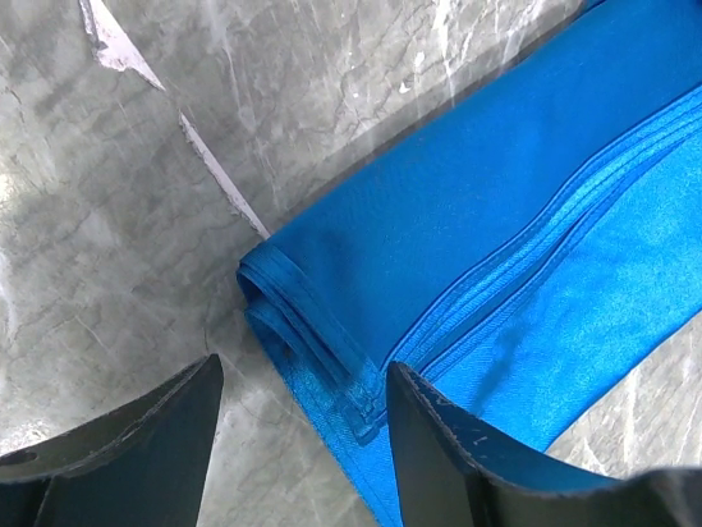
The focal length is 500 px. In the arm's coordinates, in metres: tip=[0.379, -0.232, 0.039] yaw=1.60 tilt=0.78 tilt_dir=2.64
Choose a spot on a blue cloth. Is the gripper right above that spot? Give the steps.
Blue cloth: at (526, 246)
Where the gripper would land: (284, 355)
Error right in the image ≈ 0.103 m
Error up in the image ≈ 0.031 m
Image right, in the arm's axes = (cos(yaw), sin(yaw)) = (cos(1.60), sin(1.60)) = (-0.029, 1.000)
Image up, in the arm's axes = (-sin(yaw), cos(yaw)) = (-1.000, -0.029)
Move = error right × image right + error up × image up = 0.103 × (-0.029, 1.000) + 0.031 × (-1.000, -0.029) = (-0.034, 0.102) m
New position = tip + move = (0.379, -0.232) + (-0.034, 0.102) = (0.345, -0.130) m
Length of the move = √((-0.034)² + 0.102²) = 0.108 m
Lined up (within 0.02 m)? 0.108 ≥ 0.02, so no
